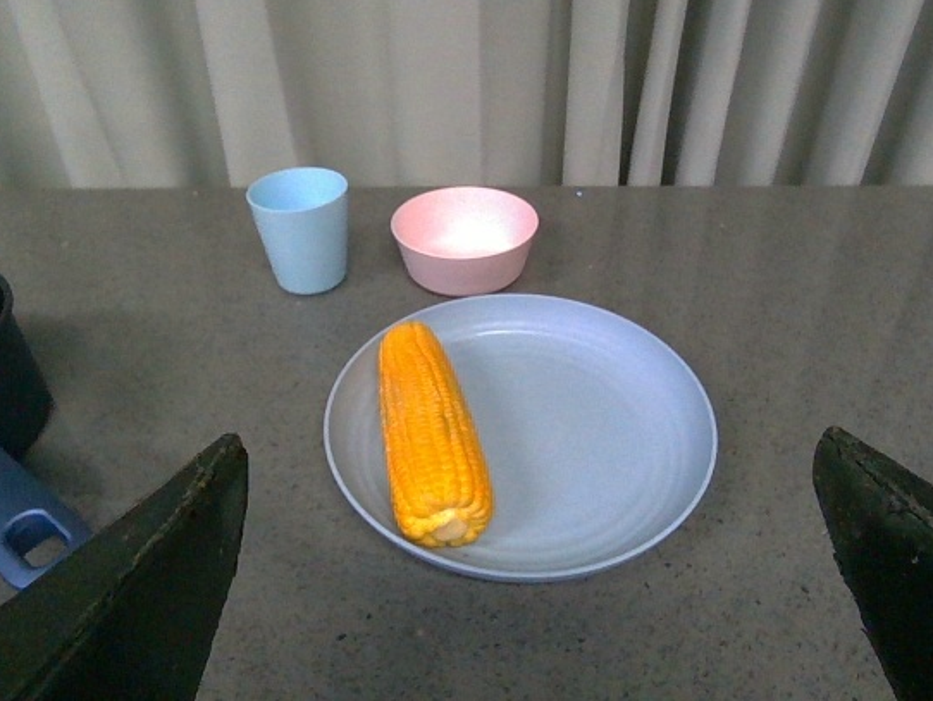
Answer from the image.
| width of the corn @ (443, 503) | 5 centimetres |
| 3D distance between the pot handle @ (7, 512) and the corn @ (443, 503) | 18 centimetres |
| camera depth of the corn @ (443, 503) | 33 centimetres |
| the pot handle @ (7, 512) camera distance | 26 centimetres |
